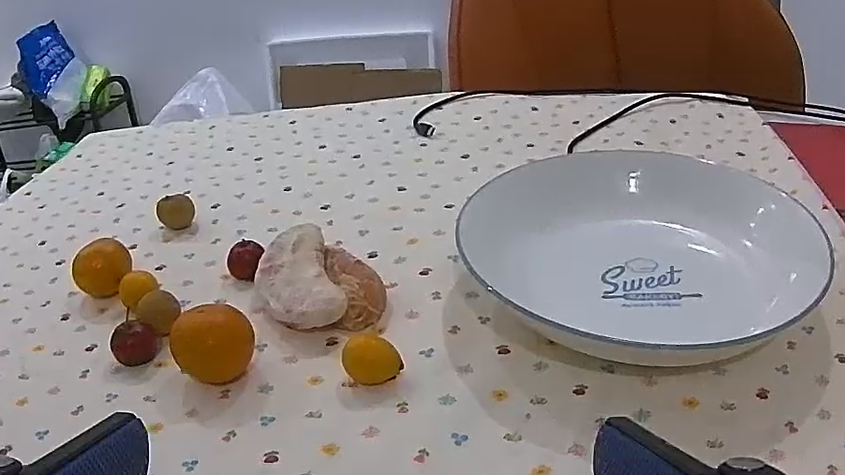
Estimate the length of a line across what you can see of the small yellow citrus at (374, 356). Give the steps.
Real span ≈ 2.6 cm
Edges: (344, 369), (396, 348)
Span in pixels = √((396 - 344)² + (369 - 348)²) = 56 px
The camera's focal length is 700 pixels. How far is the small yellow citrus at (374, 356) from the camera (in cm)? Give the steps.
Distance = focal length × real span / span in pixels = 700 × 2.6 / 56 = 32.5 cm
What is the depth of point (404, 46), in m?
1.83
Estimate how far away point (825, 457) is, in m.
0.24
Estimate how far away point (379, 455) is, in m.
0.29
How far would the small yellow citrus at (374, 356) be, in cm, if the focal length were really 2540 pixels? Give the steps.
Distance = focal length × real span / span in pixels = 2540 × 2.6 / 56 = 117.9 cm
